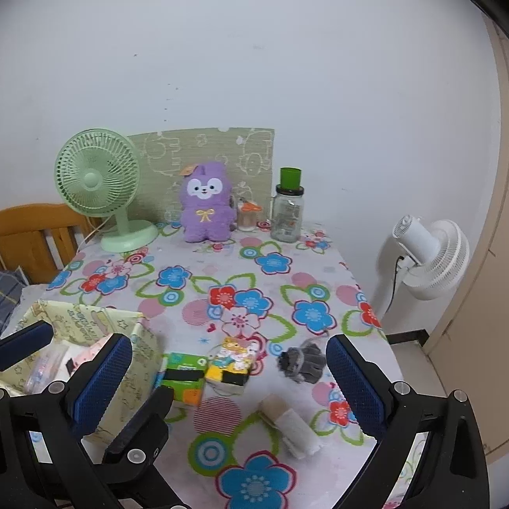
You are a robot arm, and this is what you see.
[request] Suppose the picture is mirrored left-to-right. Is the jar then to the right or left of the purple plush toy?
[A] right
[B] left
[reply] B
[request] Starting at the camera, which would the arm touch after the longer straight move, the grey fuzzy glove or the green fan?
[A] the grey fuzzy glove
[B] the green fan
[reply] B
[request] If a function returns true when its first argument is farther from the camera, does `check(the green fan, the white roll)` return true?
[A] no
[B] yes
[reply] B
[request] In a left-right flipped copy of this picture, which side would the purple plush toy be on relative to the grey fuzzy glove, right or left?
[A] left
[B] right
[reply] B
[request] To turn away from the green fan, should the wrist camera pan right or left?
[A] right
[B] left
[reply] A
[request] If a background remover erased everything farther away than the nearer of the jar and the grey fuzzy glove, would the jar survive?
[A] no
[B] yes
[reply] A
